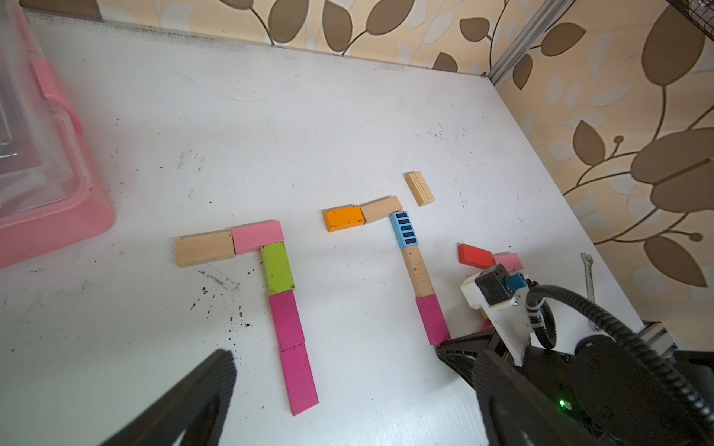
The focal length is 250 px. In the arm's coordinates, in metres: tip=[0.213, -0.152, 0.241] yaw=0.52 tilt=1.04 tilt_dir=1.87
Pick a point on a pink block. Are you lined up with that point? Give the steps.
Pink block: pixel (293, 356)
Going straight down, the gripper lands at: (288, 372)
Offset right in the picture ≈ 0.004 m
Offset up in the picture ≈ 0.014 m
Picture right, in the arm's axes = (cos(yaw), sin(yaw)) = (cos(0.52), sin(0.52)) = (0.868, 0.497)
Picture up, in the arm's axes = (-sin(yaw), cos(yaw)) = (-0.497, 0.868)
Move = offset right · picture right + offset up · picture up = 0.004 · (0.868, 0.497) + 0.014 · (-0.497, 0.868) = (-0.003, 0.014) m
New position = tip + move = (0.213, -0.152) + (-0.003, 0.014) = (0.210, -0.138) m
Distance to move = √((-0.003)² + 0.014²) = 0.014 m
Lined up (within 0.02 m)? 0.014 < 0.02, so yes
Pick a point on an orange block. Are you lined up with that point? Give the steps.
Orange block: pixel (340, 219)
Going straight down, the gripper lands at: (288, 372)
Offset right in the picture ≈ 0.050 m
Offset up in the picture ≈ 0.186 m
Picture right, in the arm's axes = (cos(yaw), sin(yaw)) = (cos(0.52), sin(0.52)) = (0.868, 0.497)
Picture up, in the arm's axes = (-sin(yaw), cos(yaw)) = (-0.497, 0.868)
Move = offset right · picture right + offset up · picture up = 0.050 · (0.868, 0.497) + 0.186 · (-0.497, 0.868) = (-0.049, 0.186) m
New position = tip + move = (0.213, -0.152) + (-0.049, 0.186) = (0.164, 0.034) m
Distance to move = √((-0.049)² + 0.186²) = 0.192 m
Lined up (within 0.02 m)? 0.192 ≥ 0.02, so no
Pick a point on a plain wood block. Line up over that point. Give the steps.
Plain wood block: pixel (202, 248)
Going straight down, the gripper lands at: (288, 372)
Offset right in the picture ≈ -0.116 m
Offset up in the picture ≈ 0.118 m
Picture right, in the arm's axes = (cos(yaw), sin(yaw)) = (cos(0.52), sin(0.52)) = (0.868, 0.497)
Picture up, in the arm's axes = (-sin(yaw), cos(yaw)) = (-0.497, 0.868)
Move = offset right · picture right + offset up · picture up = -0.116 · (0.868, 0.497) + 0.118 · (-0.497, 0.868) = (-0.159, 0.045) m
New position = tip + move = (0.213, -0.152) + (-0.159, 0.045) = (0.054, -0.107) m
Distance to move = √((-0.159)² + 0.045²) = 0.165 m
Lined up to begin with (within 0.02 m)? 0.165 ≥ 0.02, so no
